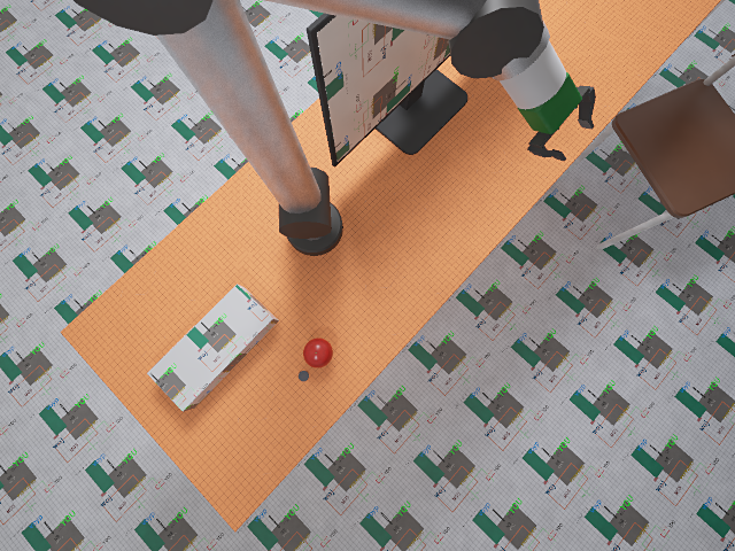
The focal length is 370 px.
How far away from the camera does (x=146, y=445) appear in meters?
1.573

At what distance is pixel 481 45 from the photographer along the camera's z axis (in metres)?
0.404

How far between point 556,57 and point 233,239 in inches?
26.71

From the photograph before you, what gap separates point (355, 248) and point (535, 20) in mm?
534

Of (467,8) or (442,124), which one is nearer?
(467,8)

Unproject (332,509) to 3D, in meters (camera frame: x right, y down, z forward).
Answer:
(-0.142, 0.950, 1.523)

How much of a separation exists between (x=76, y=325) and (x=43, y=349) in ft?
3.937

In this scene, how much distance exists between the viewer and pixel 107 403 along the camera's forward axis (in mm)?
1609

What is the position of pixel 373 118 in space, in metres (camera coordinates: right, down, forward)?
(0.013, -0.318, 0.761)

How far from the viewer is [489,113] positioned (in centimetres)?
90.2

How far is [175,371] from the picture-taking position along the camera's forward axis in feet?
2.392

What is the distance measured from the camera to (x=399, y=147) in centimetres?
87.6

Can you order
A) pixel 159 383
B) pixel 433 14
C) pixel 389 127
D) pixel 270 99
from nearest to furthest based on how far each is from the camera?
pixel 433 14 < pixel 270 99 < pixel 159 383 < pixel 389 127

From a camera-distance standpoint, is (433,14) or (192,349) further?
(192,349)

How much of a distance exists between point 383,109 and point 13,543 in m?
2.153

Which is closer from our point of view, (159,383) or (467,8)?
(467,8)

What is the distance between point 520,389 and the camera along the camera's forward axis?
161.6 centimetres

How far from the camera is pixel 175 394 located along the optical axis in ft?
2.364

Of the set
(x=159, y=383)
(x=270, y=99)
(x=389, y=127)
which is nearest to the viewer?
(x=270, y=99)

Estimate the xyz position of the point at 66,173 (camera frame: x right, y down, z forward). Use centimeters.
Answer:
(-147.0, -49.6, 182.8)

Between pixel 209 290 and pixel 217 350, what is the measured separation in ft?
0.480

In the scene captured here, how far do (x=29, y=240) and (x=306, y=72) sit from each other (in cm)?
155.8

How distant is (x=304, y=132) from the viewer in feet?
2.928
